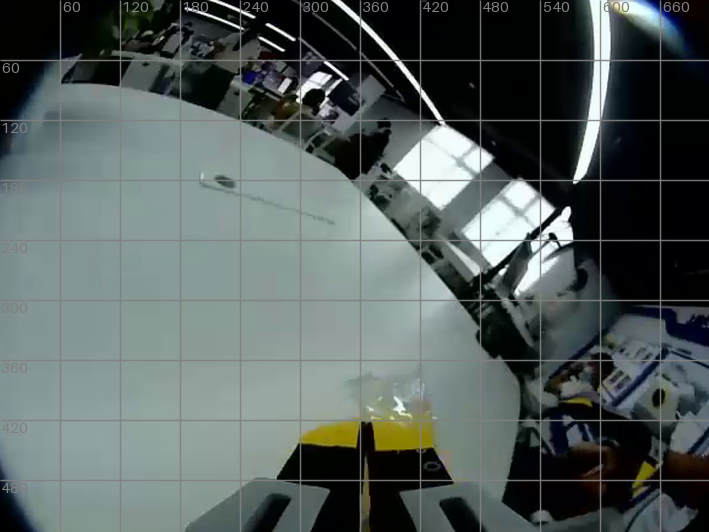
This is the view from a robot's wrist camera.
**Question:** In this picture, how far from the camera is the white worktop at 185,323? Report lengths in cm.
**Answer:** 16.6 centimetres

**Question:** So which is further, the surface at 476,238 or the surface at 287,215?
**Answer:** the surface at 476,238

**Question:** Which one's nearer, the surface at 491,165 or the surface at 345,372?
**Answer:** the surface at 345,372

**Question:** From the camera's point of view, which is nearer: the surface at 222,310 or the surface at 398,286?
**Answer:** the surface at 222,310

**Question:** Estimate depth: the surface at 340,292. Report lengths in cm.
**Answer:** 36.2 centimetres

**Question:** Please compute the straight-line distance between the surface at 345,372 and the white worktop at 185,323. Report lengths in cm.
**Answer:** 16.2 centimetres

